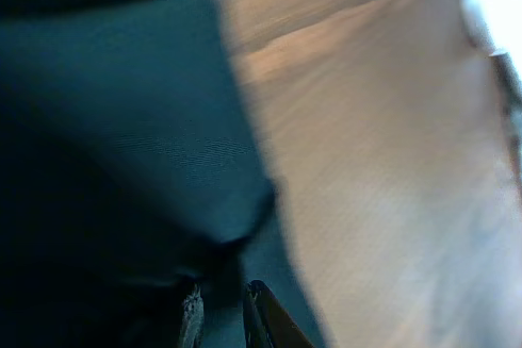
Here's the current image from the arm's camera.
The sideways and vertical offset from the gripper's axis to the black fabric seen at x=77, y=193 is 4.4 cm to the left and 2.1 cm up.
The black fabric seen at x=77, y=193 lies ahead of the gripper tips, along the gripper axis, by 2.1 cm.
